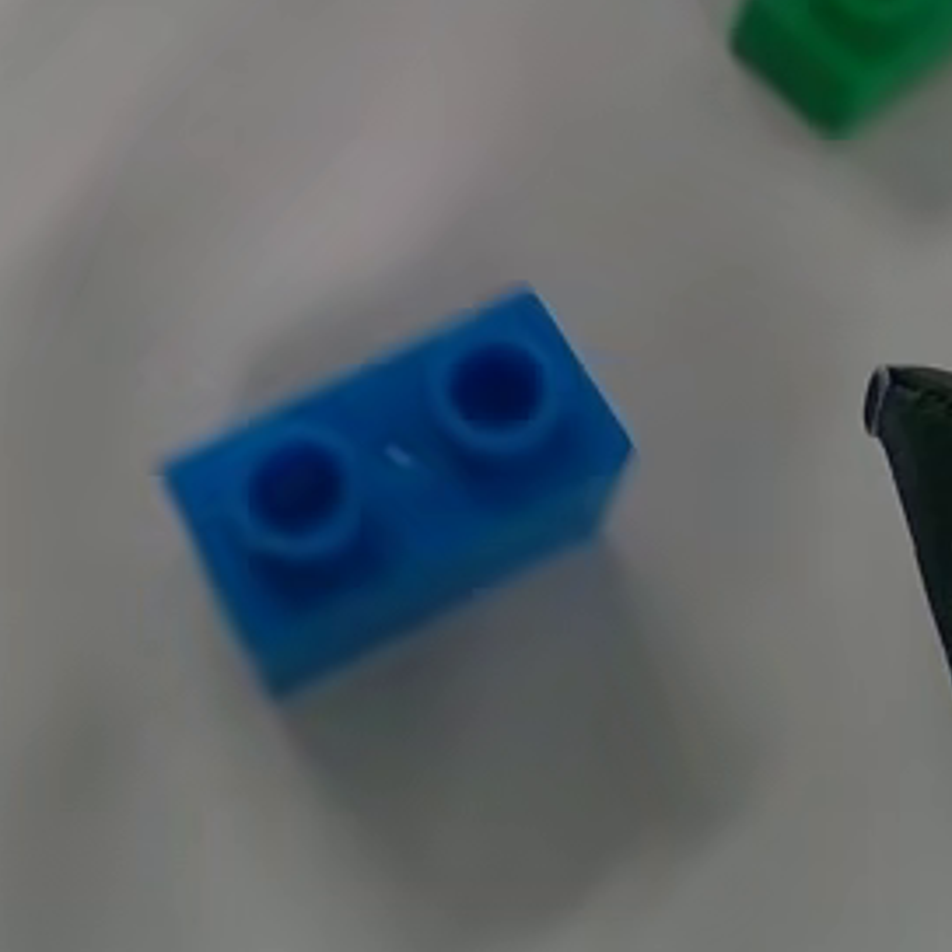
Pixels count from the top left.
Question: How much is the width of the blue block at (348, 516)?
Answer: I'd say 0.9 inches.

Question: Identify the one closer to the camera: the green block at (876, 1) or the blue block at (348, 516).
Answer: The blue block.

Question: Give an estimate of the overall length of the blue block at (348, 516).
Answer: Around 1.4 inches, longest side.

